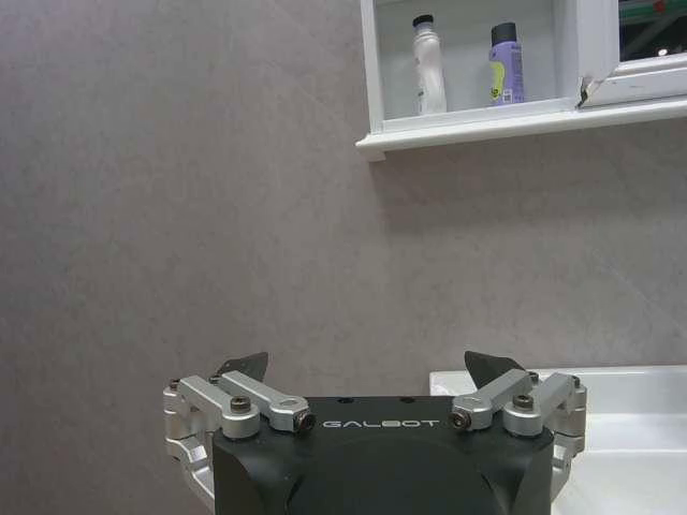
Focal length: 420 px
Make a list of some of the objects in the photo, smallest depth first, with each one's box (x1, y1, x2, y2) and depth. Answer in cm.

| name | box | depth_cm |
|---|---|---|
| white wall cabinet | [356, 0, 687, 161] | 54.4 |
| white sink | [430, 366, 687, 515] | 56.1 |
| purple bottle | [489, 23, 525, 105] | 58.9 |
| white bottle | [413, 15, 447, 115] | 60.1 |

